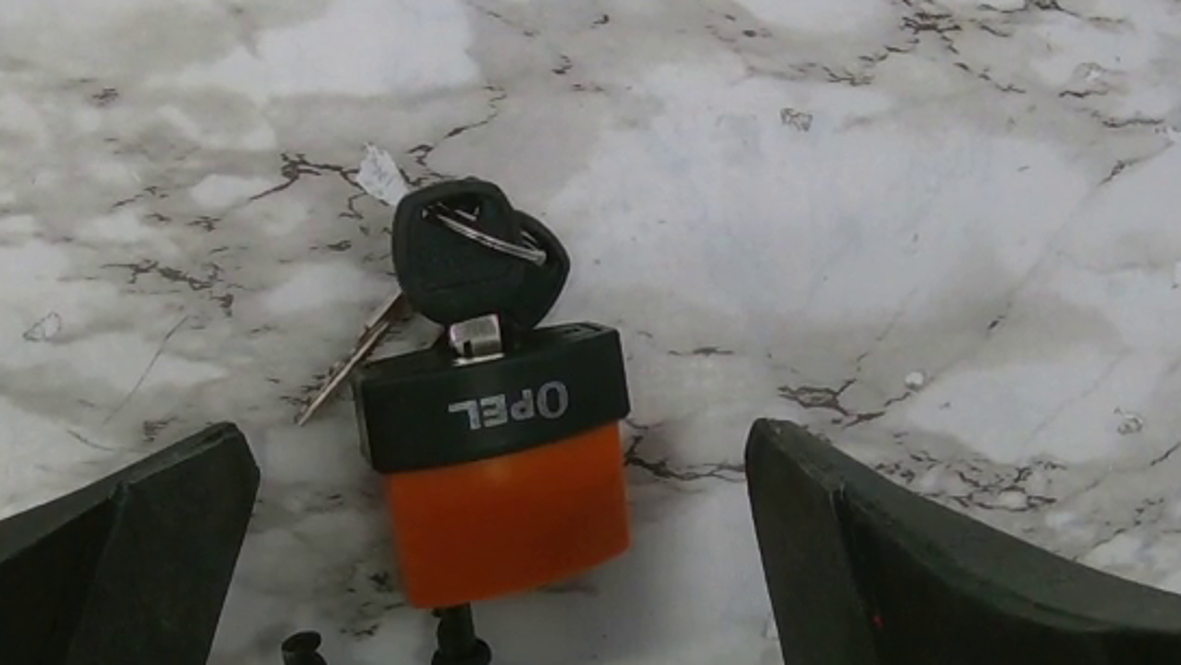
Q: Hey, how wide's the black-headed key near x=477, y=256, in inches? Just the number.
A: 0.9
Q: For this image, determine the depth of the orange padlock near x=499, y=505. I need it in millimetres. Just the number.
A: 140
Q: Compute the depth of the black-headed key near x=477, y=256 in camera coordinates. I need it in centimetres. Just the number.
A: 14.1
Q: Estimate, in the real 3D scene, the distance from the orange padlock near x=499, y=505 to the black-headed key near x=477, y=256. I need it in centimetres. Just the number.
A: 4.1
